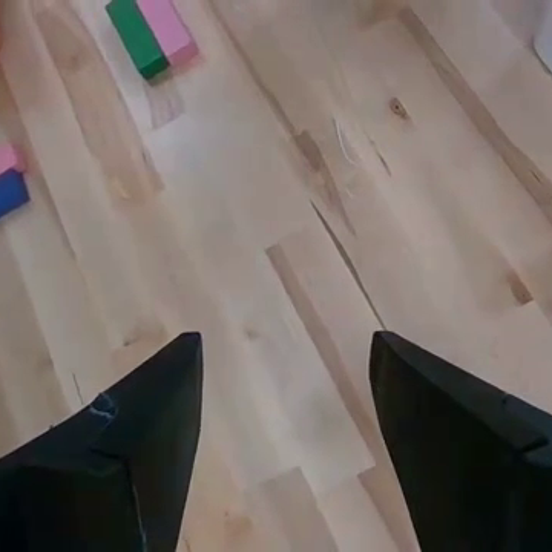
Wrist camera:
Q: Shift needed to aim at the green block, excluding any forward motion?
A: 4.0 in to the left / 3.6 in up.
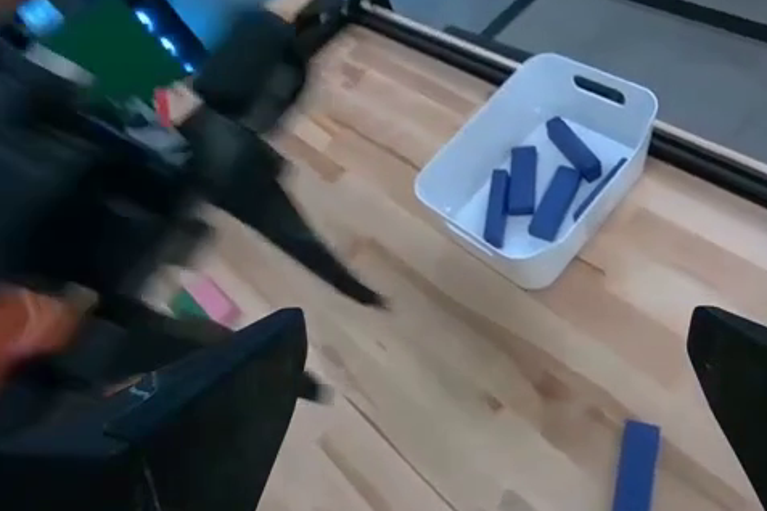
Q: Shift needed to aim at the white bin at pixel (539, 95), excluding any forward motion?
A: 2.7 in to the right / 0.5 in up.
